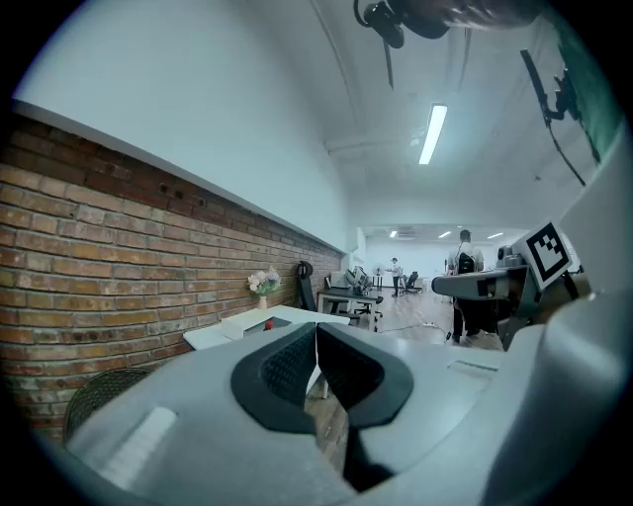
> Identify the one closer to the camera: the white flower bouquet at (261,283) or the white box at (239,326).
the white box
